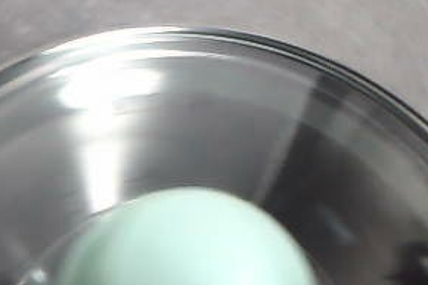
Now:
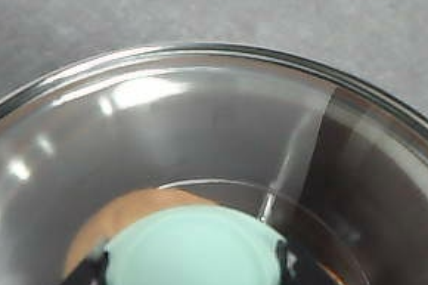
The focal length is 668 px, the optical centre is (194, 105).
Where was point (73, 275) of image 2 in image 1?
on the gripper
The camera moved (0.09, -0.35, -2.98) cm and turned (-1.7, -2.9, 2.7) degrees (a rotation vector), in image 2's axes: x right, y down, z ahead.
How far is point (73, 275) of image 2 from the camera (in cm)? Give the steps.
In image 1: it moves with the camera, so can't triangulate
Estimated depth ≈ 10.8 cm
